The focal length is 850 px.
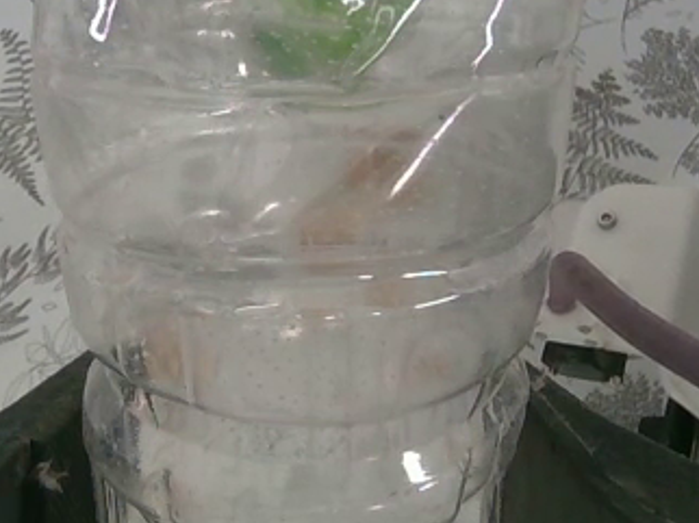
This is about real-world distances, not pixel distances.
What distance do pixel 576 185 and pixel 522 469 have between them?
0.32 m

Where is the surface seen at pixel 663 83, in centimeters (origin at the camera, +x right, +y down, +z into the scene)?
(16.3, -9.3, 45.2)

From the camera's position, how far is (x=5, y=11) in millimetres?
405

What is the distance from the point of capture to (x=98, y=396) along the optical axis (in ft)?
0.39

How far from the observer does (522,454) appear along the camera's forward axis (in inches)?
4.75

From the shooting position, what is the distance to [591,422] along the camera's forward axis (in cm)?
10.6

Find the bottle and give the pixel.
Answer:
(298, 168)

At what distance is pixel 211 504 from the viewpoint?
0.11 metres

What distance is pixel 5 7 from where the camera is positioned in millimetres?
405

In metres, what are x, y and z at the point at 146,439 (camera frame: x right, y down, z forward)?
(-0.027, 0.024, 0.112)

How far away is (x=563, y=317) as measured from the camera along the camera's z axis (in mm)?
249

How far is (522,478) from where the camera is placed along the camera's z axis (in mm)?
121

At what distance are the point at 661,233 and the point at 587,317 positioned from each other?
34mm
